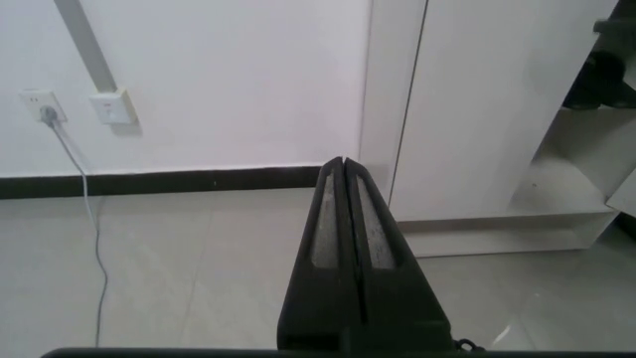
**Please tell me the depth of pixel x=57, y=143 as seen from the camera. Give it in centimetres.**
about 74.4 cm

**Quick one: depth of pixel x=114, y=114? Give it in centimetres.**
about 69.0 cm

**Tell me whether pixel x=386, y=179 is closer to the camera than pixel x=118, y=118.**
yep

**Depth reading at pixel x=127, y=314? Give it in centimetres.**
about 63.7 cm

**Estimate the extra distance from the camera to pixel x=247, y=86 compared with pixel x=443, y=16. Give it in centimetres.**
about 30.8 cm

